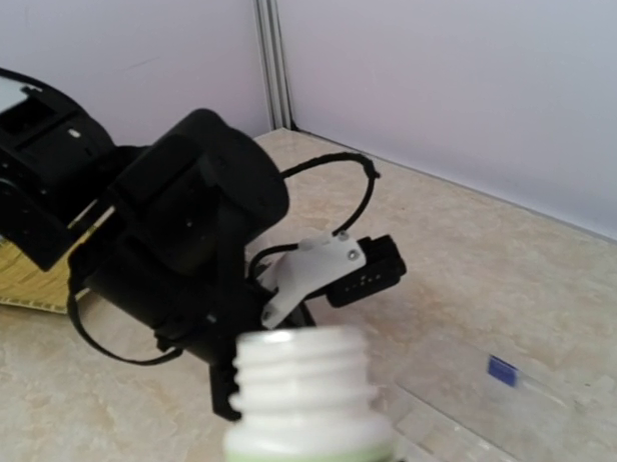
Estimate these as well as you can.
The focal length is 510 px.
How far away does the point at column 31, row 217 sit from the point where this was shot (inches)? around 9.4in
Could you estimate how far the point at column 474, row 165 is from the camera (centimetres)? around 69.1cm
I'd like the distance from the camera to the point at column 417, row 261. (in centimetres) around 54.1cm
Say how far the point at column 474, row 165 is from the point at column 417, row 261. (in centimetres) around 22.6cm
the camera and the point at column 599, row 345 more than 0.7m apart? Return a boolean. false
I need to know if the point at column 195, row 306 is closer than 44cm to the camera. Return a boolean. true
